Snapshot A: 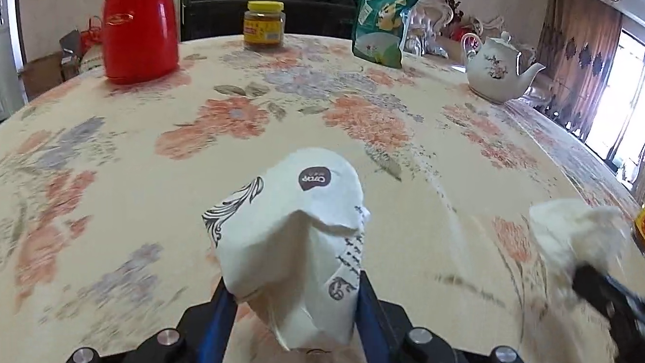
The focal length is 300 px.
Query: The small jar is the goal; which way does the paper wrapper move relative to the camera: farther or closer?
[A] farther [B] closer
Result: A
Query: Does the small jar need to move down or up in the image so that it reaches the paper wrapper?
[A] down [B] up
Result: A
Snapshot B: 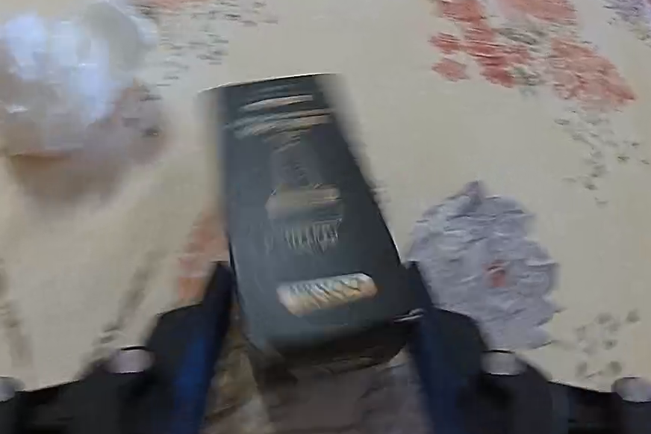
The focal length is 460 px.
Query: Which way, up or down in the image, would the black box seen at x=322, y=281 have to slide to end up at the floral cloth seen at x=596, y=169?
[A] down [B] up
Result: B
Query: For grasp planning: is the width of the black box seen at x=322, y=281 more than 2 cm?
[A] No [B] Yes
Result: B
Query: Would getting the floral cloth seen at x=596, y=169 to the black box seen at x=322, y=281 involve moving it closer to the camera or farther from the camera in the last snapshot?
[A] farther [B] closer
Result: B
